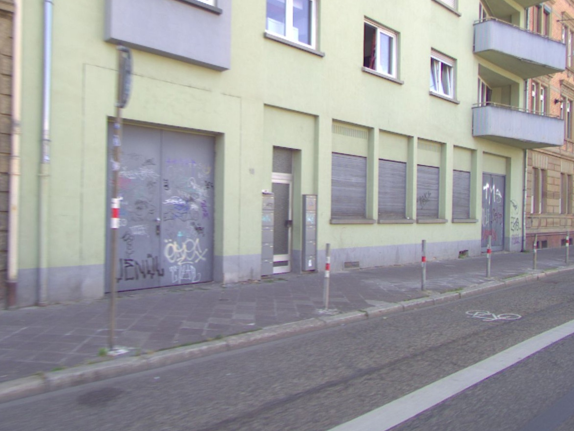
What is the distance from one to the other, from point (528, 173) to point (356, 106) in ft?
38.8

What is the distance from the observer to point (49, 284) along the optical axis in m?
6.72

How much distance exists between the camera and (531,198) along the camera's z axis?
21.4m

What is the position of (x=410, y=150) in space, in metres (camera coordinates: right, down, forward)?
(3.48, -1.81, 14.56)

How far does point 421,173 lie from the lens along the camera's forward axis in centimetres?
1518

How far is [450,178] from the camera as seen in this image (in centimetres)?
1605

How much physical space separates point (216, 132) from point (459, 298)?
5.45 metres

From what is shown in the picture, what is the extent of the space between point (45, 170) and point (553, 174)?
22.7 metres

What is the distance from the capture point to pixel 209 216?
30.5 feet

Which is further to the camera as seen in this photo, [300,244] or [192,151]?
[300,244]

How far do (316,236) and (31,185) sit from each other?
21.3 feet

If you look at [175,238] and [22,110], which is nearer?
[22,110]

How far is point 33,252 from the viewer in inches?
259

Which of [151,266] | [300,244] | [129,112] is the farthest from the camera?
[300,244]

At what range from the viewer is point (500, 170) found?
63.7 ft

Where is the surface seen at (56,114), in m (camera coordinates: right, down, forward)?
(-3.40, -1.43, 6.78)

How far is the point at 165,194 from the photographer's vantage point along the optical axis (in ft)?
28.0

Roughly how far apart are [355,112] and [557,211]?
15.7 metres

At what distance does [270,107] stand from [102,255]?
15.6ft

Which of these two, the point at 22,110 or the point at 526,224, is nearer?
the point at 22,110

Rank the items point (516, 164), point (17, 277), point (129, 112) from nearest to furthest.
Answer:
1. point (17, 277)
2. point (129, 112)
3. point (516, 164)

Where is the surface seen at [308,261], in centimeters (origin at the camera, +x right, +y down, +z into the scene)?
(46, 99, 1111)

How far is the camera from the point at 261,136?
9886 mm
